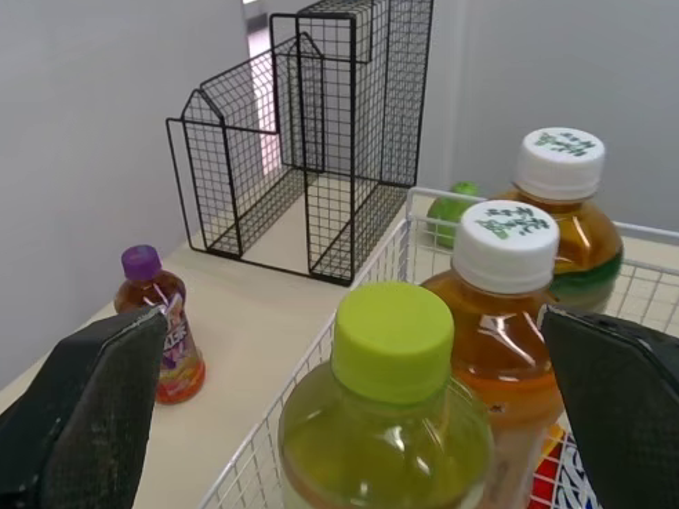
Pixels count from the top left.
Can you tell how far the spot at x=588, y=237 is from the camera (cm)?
22.1 cm.
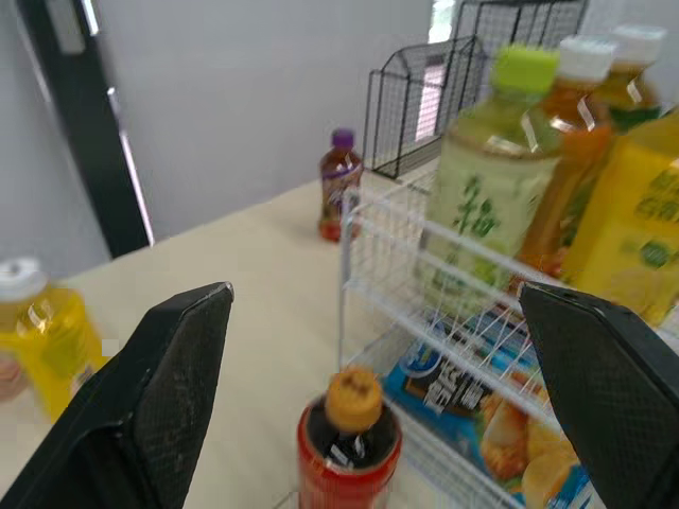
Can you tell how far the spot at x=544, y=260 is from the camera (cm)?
28.5 cm.
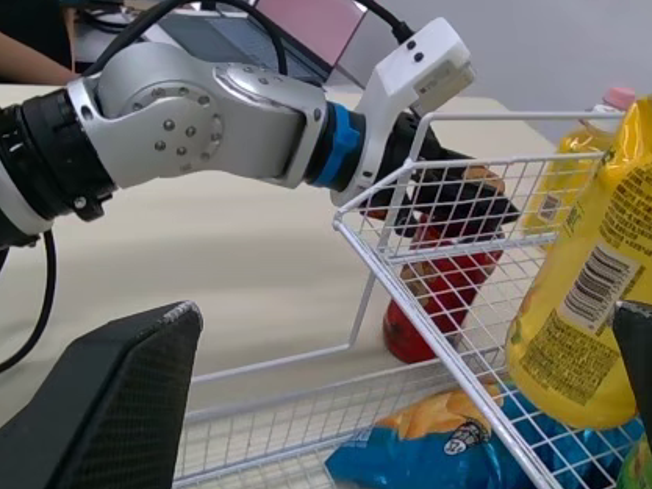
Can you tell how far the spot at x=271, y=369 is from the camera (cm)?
41.2 cm.
